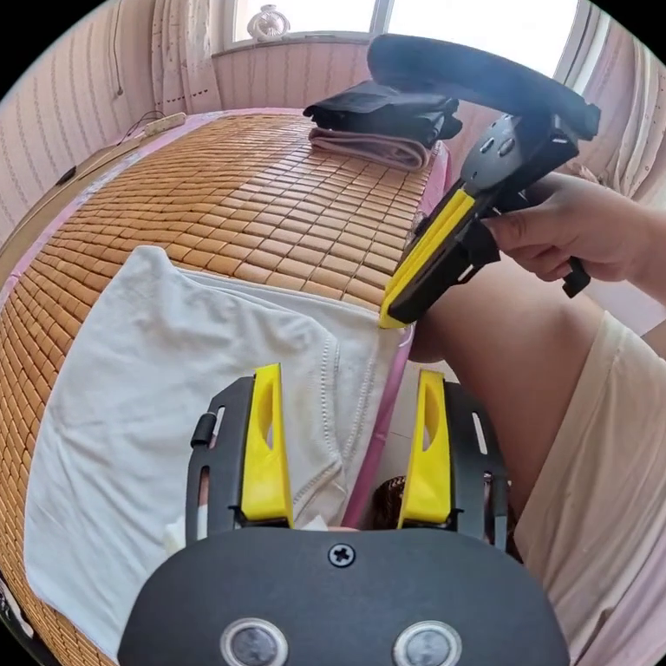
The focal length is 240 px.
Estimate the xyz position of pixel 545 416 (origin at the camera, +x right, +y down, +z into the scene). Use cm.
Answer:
(16.4, 6.0, 13.6)

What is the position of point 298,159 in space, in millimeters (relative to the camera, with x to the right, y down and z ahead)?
(-72, -342, 421)

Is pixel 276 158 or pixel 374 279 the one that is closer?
pixel 374 279

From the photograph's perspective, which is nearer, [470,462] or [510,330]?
[470,462]

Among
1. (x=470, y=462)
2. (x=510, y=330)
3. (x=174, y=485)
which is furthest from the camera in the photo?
(x=510, y=330)

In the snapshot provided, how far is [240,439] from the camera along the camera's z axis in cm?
7.7

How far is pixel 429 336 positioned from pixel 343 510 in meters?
0.225

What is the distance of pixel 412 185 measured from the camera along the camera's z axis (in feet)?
1.264

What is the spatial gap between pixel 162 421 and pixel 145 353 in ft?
0.223

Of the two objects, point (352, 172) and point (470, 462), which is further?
point (352, 172)

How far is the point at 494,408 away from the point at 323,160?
498mm

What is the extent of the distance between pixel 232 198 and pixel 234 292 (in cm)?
22.2

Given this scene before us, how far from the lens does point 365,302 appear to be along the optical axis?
0.241 m

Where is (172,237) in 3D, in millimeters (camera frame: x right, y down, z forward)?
(-221, -137, 288)

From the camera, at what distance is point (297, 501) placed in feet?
0.463

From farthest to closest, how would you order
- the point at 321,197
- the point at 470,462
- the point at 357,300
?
the point at 321,197
the point at 357,300
the point at 470,462

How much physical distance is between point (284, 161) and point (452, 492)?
0.542 metres

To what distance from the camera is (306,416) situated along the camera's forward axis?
170 mm

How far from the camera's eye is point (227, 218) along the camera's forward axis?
310mm

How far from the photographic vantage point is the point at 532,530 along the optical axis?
0.110 metres

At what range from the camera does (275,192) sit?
1.135 ft

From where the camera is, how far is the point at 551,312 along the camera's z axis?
0.515 feet

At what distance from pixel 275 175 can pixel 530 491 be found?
0.545 m
